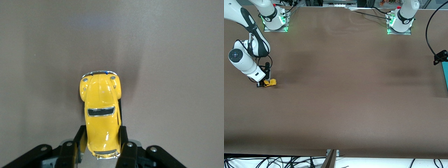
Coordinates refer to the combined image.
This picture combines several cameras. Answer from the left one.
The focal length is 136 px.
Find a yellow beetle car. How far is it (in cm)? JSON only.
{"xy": [100, 112], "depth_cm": 13.7}
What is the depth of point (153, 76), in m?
0.165
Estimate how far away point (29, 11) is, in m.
0.145
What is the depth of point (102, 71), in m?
0.156
